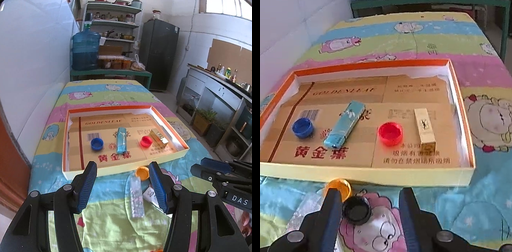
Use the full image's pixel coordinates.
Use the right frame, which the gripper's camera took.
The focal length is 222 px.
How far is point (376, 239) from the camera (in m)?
0.198
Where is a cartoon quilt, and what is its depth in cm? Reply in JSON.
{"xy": [500, 209], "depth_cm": 19.3}
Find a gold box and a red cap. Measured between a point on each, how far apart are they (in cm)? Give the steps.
Gold box: at (426, 125), depth ≈ 26.6 cm
Red cap: at (391, 133), depth ≈ 28.7 cm
Gap across the image ≈ 4.3 cm
Depth gap = 28.7 - 26.6 = 2.1 cm
Straight-line distance = √(gap across the image² + depth gap²) = √(4.3² + 2.1²) = 4.8 cm
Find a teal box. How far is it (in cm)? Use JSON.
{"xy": [345, 123], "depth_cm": 29.8}
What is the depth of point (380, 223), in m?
0.208
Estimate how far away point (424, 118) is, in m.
0.275
